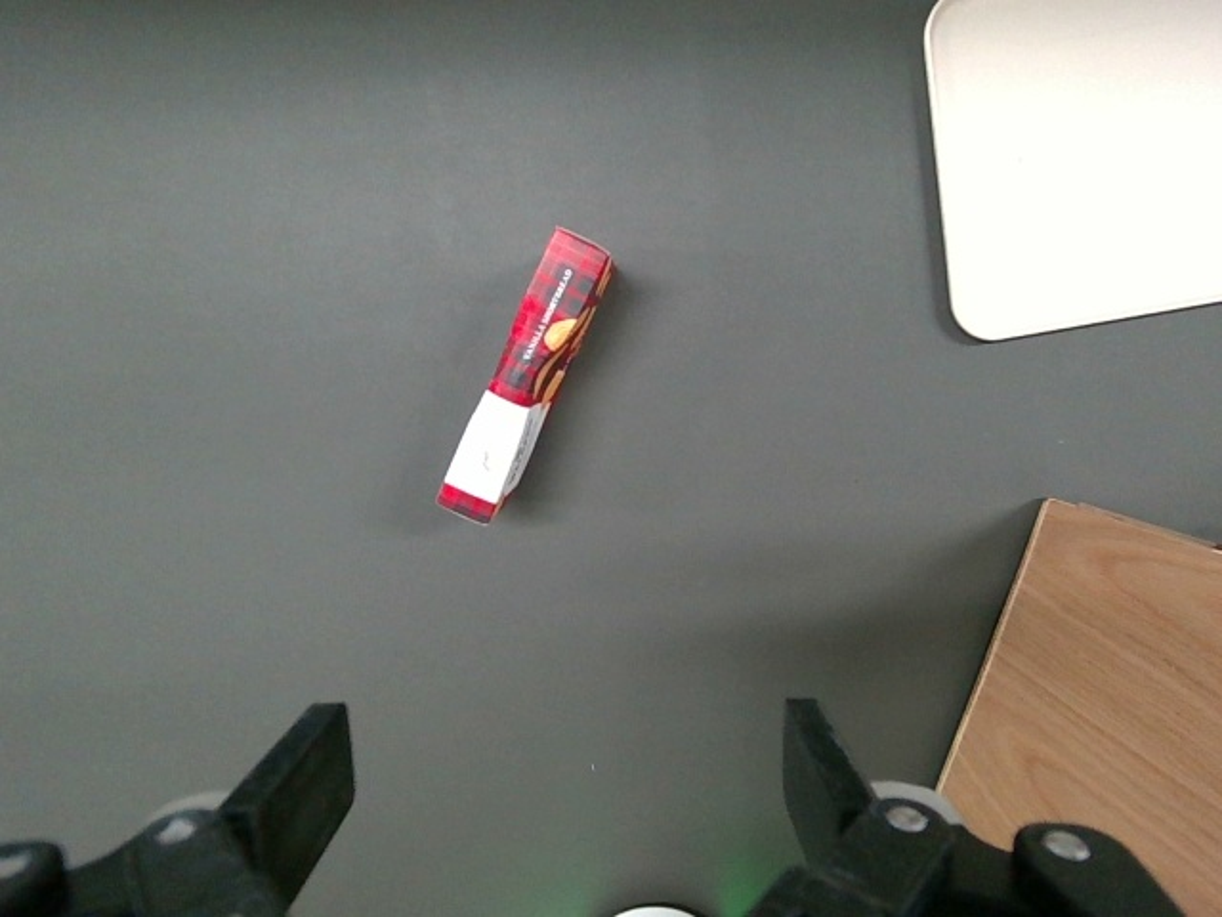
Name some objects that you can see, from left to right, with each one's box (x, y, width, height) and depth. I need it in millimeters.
red and white box: [437, 227, 176, 296], 502 mm
white tray: [926, 0, 296, 340], 573 mm

